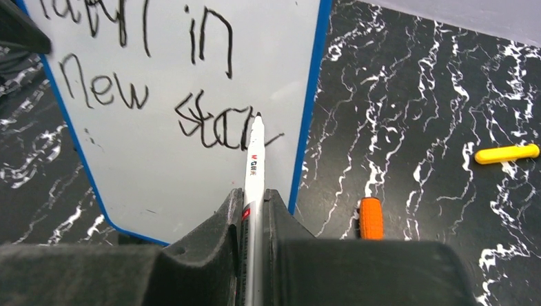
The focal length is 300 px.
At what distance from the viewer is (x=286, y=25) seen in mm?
163

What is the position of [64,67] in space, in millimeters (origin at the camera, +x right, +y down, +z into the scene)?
(-155, -65, 225)

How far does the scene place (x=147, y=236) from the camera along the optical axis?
0.34m

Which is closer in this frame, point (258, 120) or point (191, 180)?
point (258, 120)

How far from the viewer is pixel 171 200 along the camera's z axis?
28.6cm

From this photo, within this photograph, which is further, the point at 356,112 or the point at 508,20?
the point at 508,20

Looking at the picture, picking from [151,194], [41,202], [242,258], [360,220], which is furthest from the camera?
[41,202]

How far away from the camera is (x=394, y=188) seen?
15.45 inches

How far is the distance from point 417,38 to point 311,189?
379 mm

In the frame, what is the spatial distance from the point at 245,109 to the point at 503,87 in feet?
1.64

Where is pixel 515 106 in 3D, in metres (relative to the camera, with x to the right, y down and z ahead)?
(0.385, -0.073, 0.467)

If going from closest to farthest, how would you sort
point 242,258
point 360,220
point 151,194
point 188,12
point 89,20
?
1. point 242,258
2. point 188,12
3. point 89,20
4. point 151,194
5. point 360,220

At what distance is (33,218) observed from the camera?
14.85 inches

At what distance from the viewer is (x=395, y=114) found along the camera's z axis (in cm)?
46.1

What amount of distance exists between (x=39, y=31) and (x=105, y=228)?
243 millimetres

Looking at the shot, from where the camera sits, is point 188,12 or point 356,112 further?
point 356,112

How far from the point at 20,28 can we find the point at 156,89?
100mm

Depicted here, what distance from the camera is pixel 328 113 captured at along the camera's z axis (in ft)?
1.52

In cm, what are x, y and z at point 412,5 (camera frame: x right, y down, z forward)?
(28.2, -29.2, 59.6)

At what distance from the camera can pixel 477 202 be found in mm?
381

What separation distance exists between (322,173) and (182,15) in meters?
0.28

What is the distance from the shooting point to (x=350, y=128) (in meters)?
0.45

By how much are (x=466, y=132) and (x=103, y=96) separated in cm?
47.0
